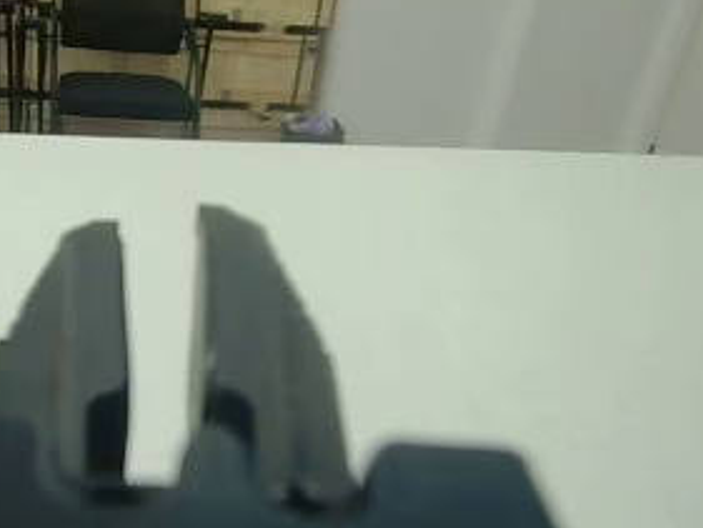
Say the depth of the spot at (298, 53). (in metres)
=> 2.66 metres.
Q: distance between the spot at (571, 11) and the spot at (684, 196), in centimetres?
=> 238 centimetres.
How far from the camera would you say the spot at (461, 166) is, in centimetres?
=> 68 centimetres.
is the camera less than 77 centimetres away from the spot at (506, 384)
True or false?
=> True.
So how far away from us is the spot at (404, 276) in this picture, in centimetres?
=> 44 centimetres.
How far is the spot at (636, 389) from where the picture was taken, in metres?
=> 0.38 metres.
